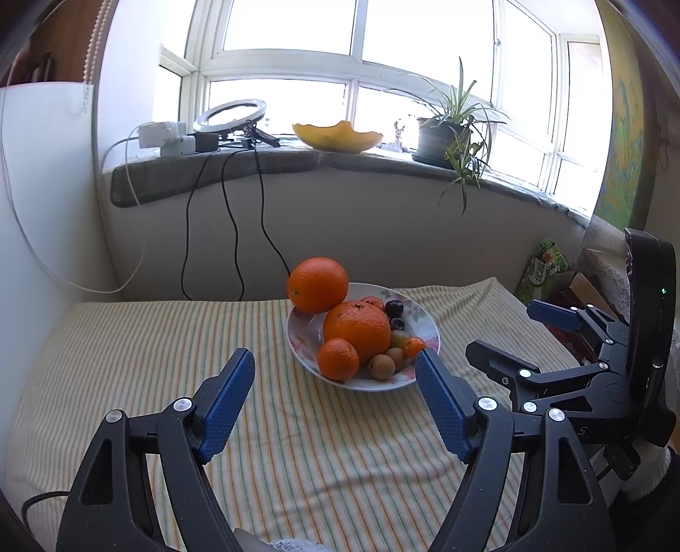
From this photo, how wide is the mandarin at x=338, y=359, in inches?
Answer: 1.4 inches.
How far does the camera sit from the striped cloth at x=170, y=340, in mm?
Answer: 271 millimeters.
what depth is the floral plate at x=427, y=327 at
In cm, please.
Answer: 30.3 centimeters.
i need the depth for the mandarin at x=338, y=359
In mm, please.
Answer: 216 millimeters.
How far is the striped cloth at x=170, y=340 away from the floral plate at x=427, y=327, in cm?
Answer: 31.8 centimeters.
